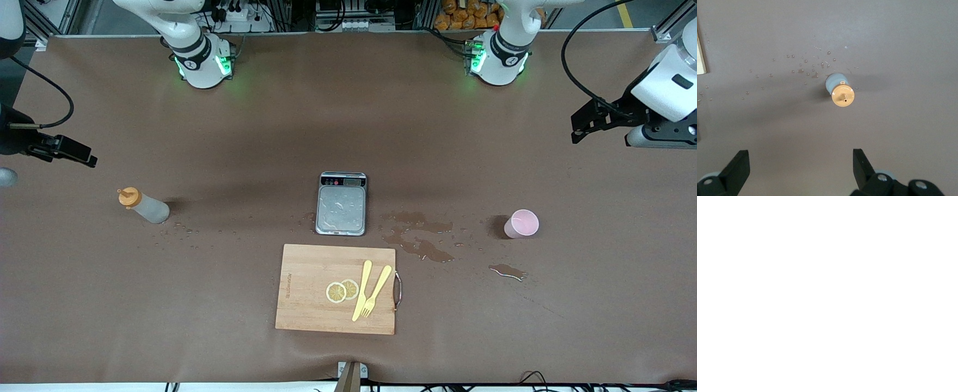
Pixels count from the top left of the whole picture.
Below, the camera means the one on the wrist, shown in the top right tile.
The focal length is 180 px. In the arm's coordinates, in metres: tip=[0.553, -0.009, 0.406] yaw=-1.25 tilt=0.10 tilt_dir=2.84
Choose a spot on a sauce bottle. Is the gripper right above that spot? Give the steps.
Sauce bottle: at (841, 93)
Where the gripper would land: (815, 81)
Gap right in the image ≈ 0.065 m
Gap up in the image ≈ -0.004 m
Image right, in the arm's axes = (cos(yaw), sin(yaw)) = (cos(-1.25), sin(-1.25)) = (0.315, -0.949)
Image up, in the arm's axes = (-sin(yaw), cos(yaw)) = (0.949, 0.315)
Move = gap right × image right + gap up × image up = 0.065 × (0.315, -0.949) + (-0.004) × (0.949, 0.315) = (0.017, -0.063) m
New position = tip + move = (0.553, -0.009) + (0.017, -0.063) = (0.570, -0.072) m
Length of the move = √(0.017² + (-0.063)²) = 0.065 m
Lined up (within 0.02 m)? 0.065 ≥ 0.02, so no
